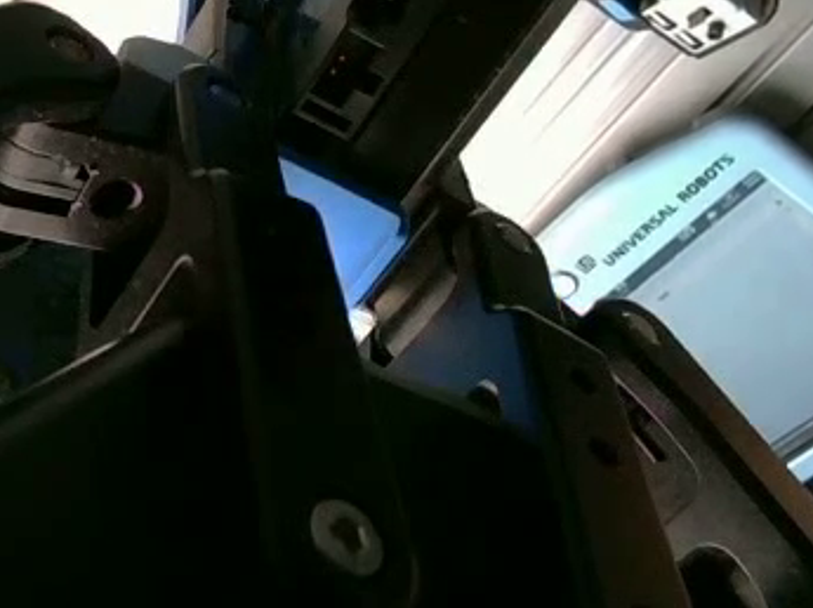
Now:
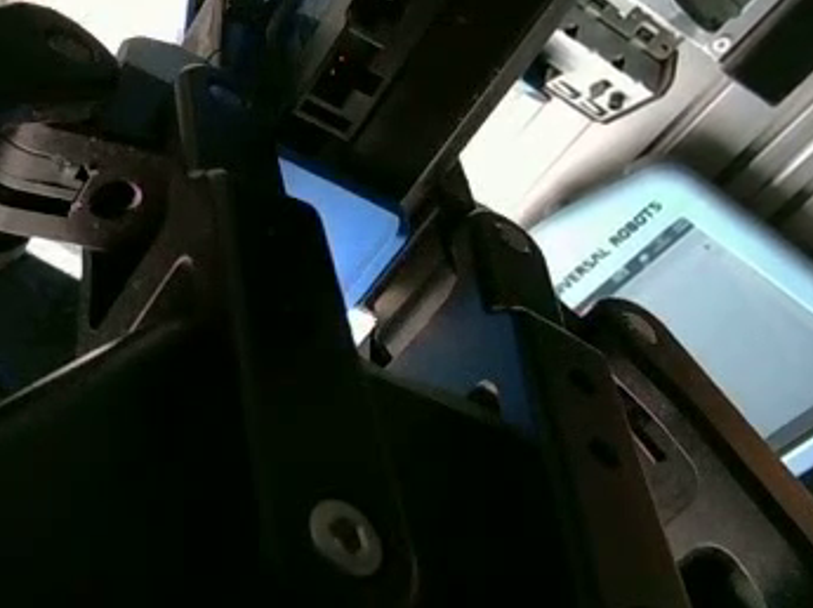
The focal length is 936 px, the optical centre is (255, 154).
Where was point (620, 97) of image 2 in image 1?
[720, 26]
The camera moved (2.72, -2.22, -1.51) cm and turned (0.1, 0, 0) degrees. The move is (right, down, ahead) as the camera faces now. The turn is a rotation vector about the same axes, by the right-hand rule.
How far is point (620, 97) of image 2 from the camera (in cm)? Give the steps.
Same point in image 1: (720, 26)
Lens distortion: small
With the camera's turn undone = (720, 26) rotated by (-0.1, 0, 0) degrees = (720, 28)
Parallax in x = 720 - 620 = 100 px
Pixels from centre = 720 - 255 = 465 px
Depth = (focal length * move right - pixels from centre * move ahead) / parallax = (936 * 2.72 - 465 * (-1.51)) / 100 = (2545.92 - (-702.15)) / 100 = 3248.07 / 100 = 32.5 cm
